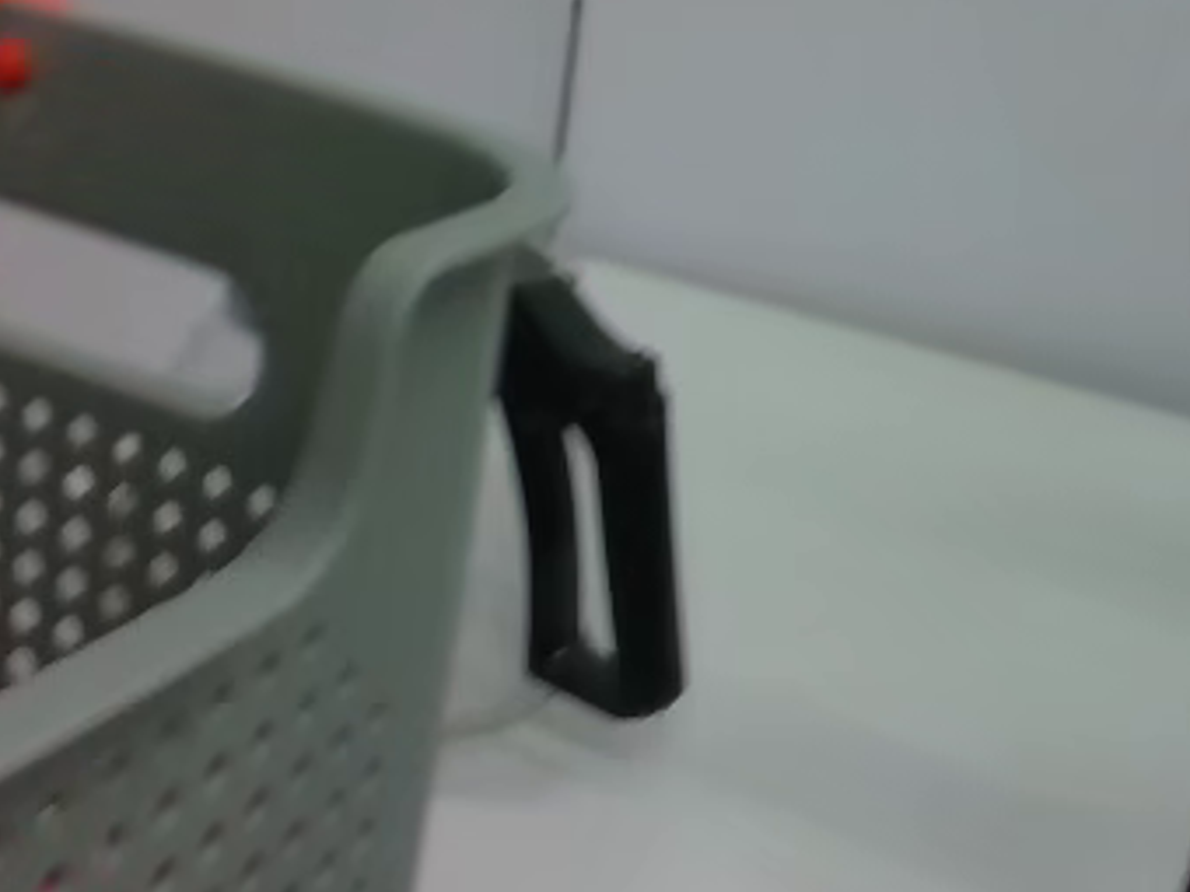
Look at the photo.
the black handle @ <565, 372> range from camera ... 0.49 m
